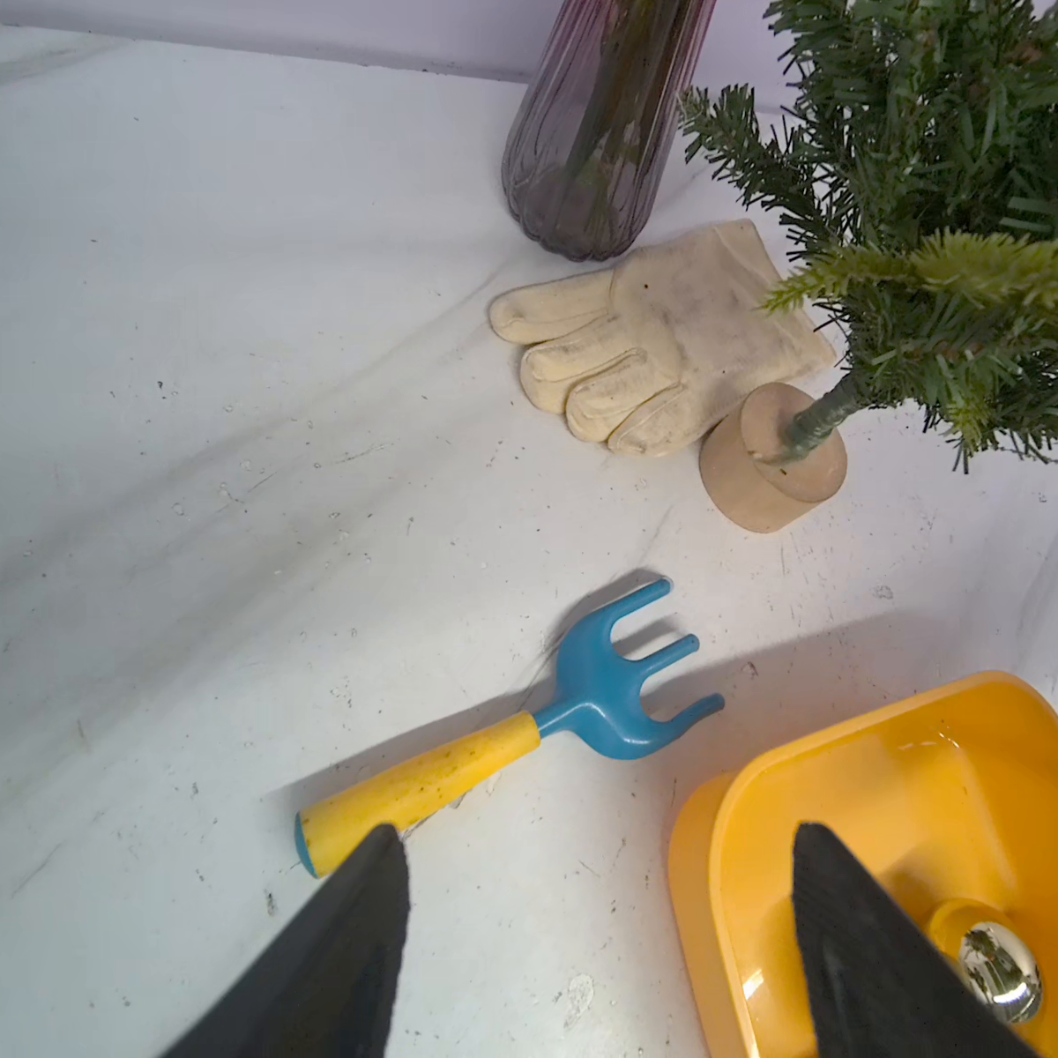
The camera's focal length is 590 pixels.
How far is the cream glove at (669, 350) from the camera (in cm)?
39.1
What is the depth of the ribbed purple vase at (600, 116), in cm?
34.3
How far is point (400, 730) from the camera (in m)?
0.272
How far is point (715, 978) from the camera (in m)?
0.239
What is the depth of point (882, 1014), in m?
0.067
